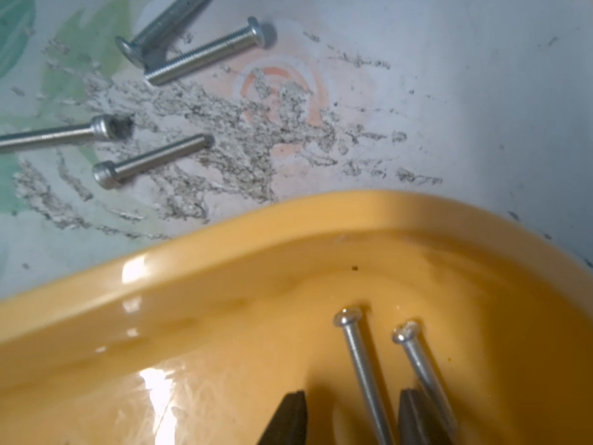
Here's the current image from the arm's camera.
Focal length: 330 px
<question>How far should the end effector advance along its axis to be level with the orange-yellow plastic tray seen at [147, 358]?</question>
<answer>0.4 in.</answer>
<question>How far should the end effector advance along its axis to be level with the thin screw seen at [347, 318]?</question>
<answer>0.7 in.</answer>
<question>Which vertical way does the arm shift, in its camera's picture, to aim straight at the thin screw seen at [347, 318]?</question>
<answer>Up.</answer>
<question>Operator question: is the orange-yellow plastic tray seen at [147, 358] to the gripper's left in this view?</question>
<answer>Yes.</answer>
